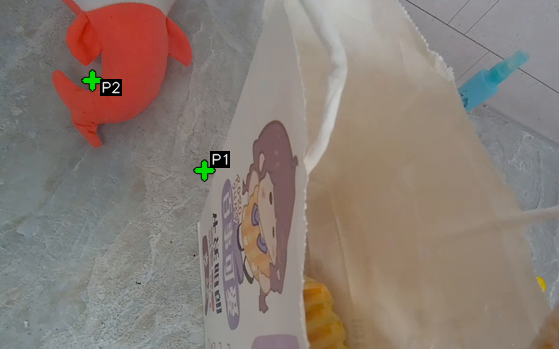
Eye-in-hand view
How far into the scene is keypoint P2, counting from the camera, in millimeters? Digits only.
372
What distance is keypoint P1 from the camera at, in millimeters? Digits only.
377
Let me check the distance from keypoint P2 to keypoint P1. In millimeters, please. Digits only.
140
